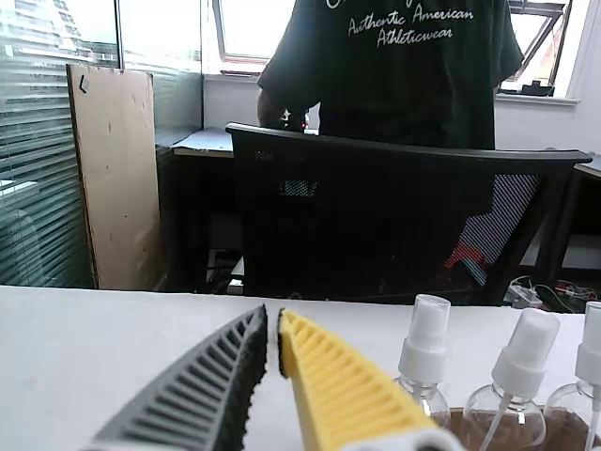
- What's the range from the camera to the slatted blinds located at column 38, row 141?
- 0.86 m
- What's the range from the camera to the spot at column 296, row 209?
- 0.70 m
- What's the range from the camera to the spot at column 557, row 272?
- 2.14 m
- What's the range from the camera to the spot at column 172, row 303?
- 0.49 m
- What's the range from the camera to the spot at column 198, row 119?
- 1.98 m
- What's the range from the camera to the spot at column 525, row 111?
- 2.09 m
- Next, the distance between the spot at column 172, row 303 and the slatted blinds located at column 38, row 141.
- 0.59 m
